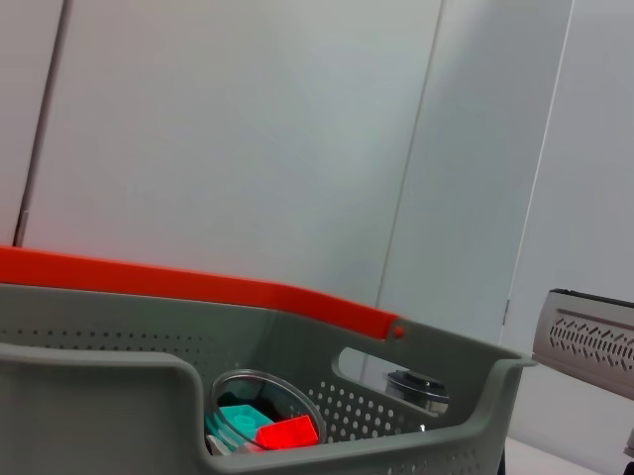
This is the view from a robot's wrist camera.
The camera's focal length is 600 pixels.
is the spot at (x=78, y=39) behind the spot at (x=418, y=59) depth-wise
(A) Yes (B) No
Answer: (B)
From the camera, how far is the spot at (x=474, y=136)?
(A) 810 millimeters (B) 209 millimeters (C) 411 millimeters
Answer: (A)
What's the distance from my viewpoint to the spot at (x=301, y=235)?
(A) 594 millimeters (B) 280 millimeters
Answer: (A)
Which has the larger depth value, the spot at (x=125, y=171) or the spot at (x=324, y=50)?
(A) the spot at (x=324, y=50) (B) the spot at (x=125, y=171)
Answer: (A)
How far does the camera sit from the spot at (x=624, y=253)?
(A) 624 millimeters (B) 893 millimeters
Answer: (B)
